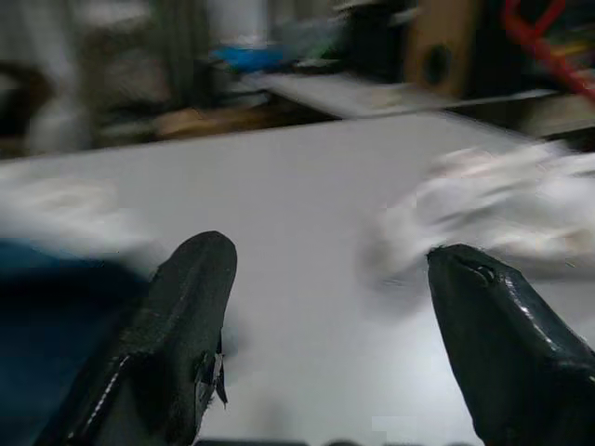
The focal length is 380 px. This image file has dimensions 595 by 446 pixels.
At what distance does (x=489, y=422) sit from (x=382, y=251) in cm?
29.5

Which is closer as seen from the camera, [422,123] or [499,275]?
[499,275]

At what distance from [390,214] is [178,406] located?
340 mm

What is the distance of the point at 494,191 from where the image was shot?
0.367 meters

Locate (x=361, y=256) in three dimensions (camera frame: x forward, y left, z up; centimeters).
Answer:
(35.6, -5.6, -3.0)

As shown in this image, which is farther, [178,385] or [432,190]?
[432,190]

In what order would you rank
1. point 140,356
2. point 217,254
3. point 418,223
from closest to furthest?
point 140,356
point 217,254
point 418,223

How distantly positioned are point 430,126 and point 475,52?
32.4 cm

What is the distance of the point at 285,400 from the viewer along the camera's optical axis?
8.90 inches

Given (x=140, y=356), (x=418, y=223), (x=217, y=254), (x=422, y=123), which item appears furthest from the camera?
(x=422, y=123)

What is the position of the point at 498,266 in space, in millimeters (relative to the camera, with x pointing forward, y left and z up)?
(78, -41, -9)

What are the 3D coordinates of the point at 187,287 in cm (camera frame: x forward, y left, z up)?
(7.0, 2.1, -1.2)

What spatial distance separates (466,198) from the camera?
1.189ft

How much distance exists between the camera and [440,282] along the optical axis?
9.4 cm

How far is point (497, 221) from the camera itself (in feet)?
1.189

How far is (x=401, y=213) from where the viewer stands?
1.206 ft

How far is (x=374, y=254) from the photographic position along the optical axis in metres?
0.360

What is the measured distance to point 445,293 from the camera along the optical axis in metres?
0.091

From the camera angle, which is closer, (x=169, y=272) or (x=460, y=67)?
(x=169, y=272)

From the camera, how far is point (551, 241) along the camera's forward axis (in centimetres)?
34.2

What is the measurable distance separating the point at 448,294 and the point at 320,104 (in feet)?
2.940

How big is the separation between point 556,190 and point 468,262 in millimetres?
357

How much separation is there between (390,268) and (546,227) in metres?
0.154
